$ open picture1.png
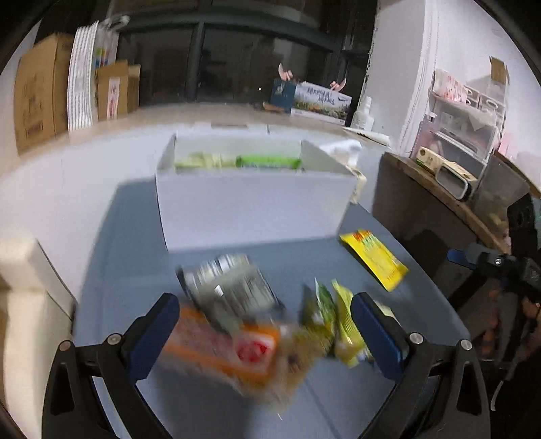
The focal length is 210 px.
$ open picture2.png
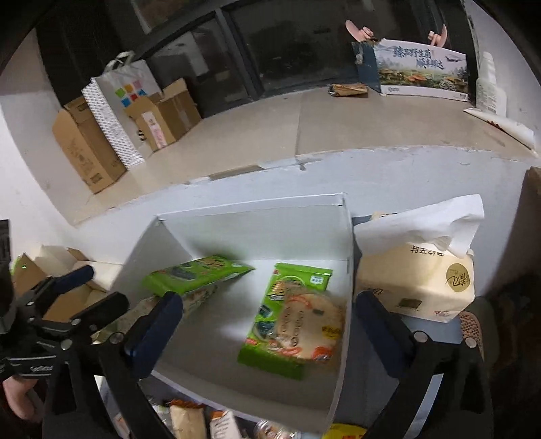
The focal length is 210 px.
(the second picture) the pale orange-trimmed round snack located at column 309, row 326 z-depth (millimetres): 203
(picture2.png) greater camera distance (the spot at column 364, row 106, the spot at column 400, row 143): spot at column 364, row 106
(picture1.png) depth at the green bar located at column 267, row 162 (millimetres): 429
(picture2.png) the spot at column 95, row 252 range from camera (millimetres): 700
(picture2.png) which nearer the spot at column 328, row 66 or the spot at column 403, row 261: spot at column 403, row 261
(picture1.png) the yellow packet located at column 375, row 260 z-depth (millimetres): 314
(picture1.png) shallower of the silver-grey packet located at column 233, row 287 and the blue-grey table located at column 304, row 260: silver-grey packet
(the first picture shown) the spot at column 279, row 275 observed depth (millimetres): 280
